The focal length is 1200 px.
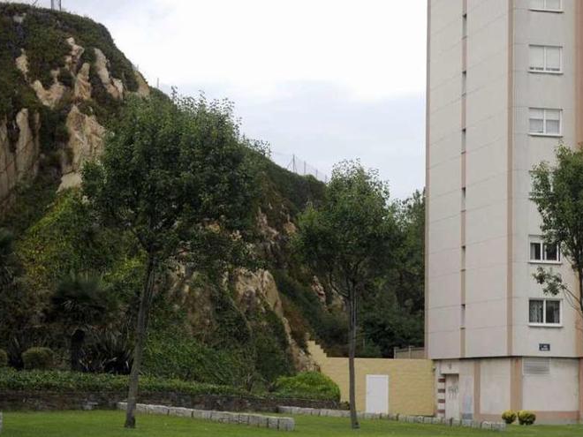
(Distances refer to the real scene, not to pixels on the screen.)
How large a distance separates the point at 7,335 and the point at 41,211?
10588 millimetres

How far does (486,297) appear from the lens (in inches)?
2533

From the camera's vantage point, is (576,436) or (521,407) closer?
(576,436)

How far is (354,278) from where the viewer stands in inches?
1651

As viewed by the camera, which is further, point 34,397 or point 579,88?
point 579,88

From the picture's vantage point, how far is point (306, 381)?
204 feet

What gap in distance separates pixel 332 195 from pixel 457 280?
88.6ft

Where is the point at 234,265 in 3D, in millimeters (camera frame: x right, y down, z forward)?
(-1700, 1397, 35814)

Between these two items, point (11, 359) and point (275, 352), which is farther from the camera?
point (275, 352)

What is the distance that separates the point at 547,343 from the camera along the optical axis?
62.2 m

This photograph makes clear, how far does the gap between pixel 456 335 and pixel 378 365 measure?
15.4 ft

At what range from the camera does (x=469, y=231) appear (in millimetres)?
66411

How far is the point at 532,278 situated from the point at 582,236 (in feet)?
61.8

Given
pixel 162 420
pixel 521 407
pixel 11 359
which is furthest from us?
pixel 521 407

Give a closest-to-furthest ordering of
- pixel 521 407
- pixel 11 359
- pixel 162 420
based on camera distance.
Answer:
1. pixel 162 420
2. pixel 11 359
3. pixel 521 407

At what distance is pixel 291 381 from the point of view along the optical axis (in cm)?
6160

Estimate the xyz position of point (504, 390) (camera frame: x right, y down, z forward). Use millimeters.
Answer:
(11114, 8975, 62297)

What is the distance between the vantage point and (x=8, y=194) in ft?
212

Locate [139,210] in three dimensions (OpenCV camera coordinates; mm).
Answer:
(-4340, -226, 34231)

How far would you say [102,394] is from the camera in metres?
43.0

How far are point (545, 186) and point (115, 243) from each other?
22.8 meters

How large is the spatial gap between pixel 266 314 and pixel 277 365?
12.8ft

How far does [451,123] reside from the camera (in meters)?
68.9
